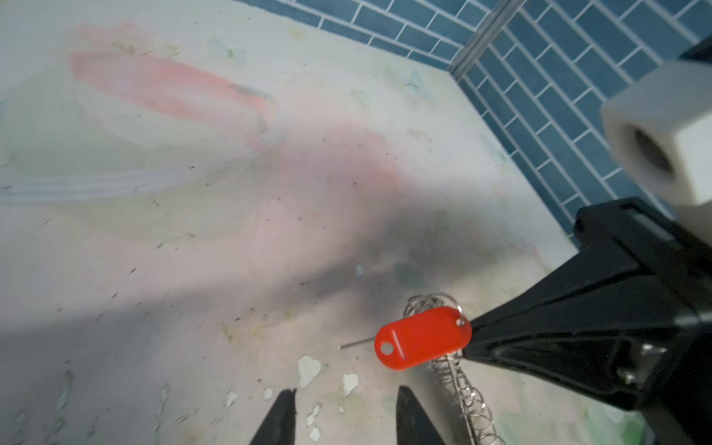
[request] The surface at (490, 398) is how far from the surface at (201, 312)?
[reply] About 266 millimeters apart.
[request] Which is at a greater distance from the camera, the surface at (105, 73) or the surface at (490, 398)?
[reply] I'd go with the surface at (490, 398).
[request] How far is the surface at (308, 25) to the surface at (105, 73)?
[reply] Around 322 millimeters, point to point.
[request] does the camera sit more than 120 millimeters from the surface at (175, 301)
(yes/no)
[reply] yes
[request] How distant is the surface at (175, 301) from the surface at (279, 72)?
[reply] Looks like 289 millimeters.
